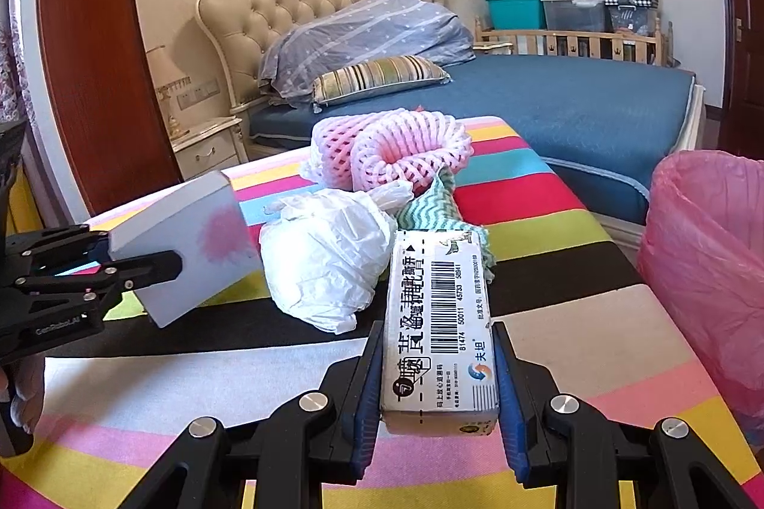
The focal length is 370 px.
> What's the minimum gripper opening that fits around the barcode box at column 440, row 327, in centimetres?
3.4 cm
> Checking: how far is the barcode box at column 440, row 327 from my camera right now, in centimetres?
11.4 cm
